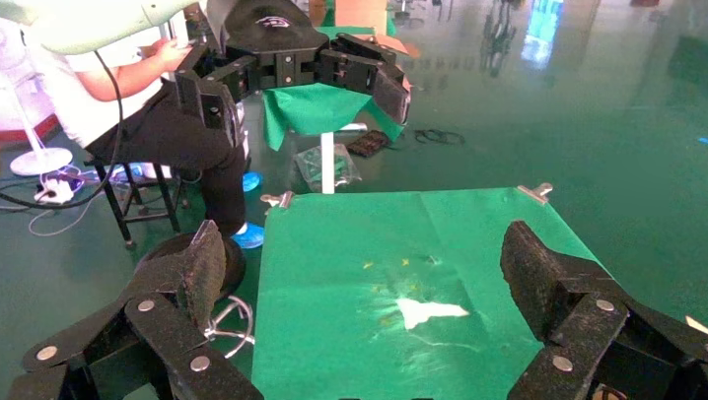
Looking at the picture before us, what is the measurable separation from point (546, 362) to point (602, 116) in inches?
97.01

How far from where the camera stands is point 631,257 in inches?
52.69

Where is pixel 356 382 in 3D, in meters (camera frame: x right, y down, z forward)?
(0.002, 0.241, 0.564)

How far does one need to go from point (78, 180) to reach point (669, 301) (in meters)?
1.853

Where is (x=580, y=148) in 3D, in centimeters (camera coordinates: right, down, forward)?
(98.2, -22.5, 191.7)

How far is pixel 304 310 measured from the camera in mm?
667

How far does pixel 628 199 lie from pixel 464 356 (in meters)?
1.321

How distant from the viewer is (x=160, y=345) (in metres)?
0.084

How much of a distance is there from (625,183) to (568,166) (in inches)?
8.16

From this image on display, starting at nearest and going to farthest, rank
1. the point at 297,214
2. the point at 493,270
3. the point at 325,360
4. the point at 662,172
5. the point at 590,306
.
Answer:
the point at 590,306 < the point at 325,360 < the point at 493,270 < the point at 297,214 < the point at 662,172

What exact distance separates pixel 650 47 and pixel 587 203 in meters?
2.234

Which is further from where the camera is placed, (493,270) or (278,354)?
(493,270)

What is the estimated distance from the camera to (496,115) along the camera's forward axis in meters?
2.175

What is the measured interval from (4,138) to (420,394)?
6.557 feet

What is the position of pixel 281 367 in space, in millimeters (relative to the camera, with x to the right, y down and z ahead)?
(-100, 230, 579)

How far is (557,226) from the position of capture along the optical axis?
2.819 ft

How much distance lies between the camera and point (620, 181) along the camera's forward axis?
1.700m

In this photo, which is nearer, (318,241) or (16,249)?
(318,241)

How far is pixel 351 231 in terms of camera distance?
33.11 inches

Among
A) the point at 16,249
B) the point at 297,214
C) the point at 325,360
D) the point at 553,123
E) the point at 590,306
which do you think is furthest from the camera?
the point at 553,123

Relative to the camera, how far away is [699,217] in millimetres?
1514

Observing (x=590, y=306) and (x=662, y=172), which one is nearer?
(x=590, y=306)

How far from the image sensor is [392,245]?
2.635ft
